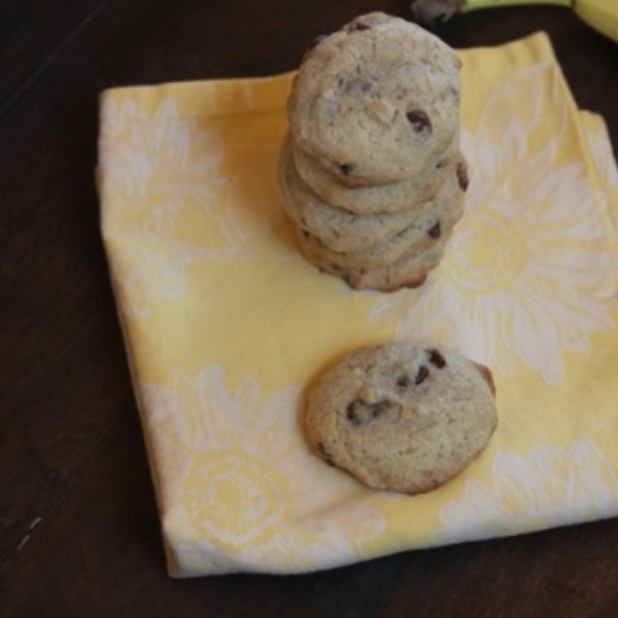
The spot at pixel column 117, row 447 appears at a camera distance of 22.2 inches.
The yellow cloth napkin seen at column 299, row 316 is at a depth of 22.5 inches.
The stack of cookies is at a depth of 20.3 inches.
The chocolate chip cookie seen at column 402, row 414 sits 21.3 inches from the camera.
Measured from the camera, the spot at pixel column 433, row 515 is 21.4 inches away.
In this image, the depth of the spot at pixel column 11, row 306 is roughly 23.0 inches.
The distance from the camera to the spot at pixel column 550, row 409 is 22.3 inches.
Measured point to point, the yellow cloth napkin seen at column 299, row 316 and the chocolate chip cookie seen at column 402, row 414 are 2.3 inches apart.
